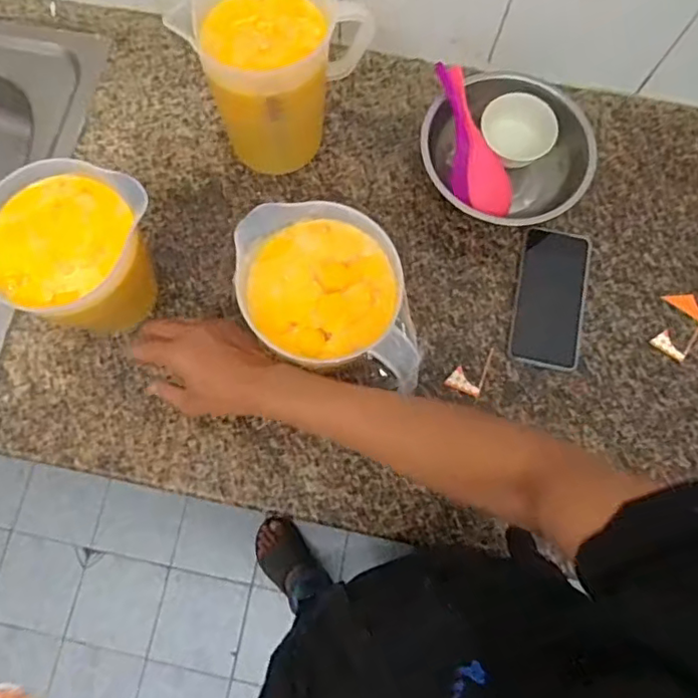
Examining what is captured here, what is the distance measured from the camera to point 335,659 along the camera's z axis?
0.466 m

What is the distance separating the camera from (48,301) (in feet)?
1.801

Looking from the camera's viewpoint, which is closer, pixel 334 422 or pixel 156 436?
pixel 334 422

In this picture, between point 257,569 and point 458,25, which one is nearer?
point 458,25

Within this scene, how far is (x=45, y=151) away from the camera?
2.487ft

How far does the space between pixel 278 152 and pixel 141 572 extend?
111.4 centimetres

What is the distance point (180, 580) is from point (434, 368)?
1021mm

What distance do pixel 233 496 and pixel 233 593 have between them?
33.78 inches

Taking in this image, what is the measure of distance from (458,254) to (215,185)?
318 mm

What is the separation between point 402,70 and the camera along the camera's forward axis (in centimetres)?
79.4

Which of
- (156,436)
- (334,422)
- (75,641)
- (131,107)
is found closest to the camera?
(334,422)

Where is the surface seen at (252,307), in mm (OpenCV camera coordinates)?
(-92, -40, 567)

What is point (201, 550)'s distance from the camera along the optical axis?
1439 mm

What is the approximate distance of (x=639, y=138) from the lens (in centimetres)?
78.0

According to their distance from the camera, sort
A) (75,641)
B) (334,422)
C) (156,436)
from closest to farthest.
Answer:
(334,422)
(156,436)
(75,641)

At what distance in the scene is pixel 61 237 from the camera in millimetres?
559

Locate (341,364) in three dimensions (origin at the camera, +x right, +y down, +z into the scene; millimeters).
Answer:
(-7, 13, 534)

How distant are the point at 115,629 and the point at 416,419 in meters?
1.239

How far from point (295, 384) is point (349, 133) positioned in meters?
0.395

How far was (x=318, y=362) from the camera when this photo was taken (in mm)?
536

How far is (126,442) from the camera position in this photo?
674 mm

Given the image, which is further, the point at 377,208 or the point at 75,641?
the point at 75,641

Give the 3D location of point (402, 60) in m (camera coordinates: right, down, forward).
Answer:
(0.072, -0.393, 0.797)
